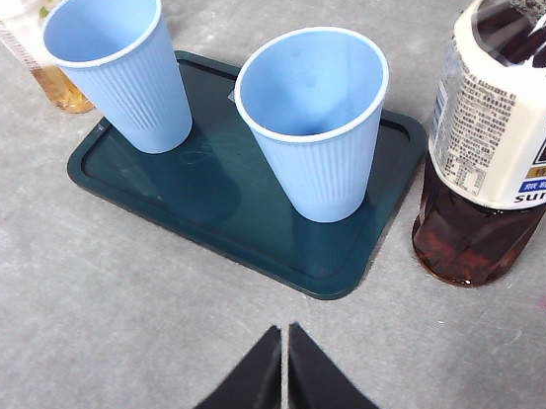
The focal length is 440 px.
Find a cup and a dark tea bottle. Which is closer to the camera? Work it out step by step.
Cup: pixel (310, 90), depth: about 28.7 cm
Dark tea bottle: pixel (509, 134), depth: about 16.0 cm
Comparison: 16.0 < 28.7
Closer to the camera: dark tea bottle
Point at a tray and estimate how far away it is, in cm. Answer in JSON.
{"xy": [213, 192], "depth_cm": 34.3}
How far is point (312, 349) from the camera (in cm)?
10.4
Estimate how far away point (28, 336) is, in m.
0.316
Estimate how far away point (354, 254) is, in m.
0.300
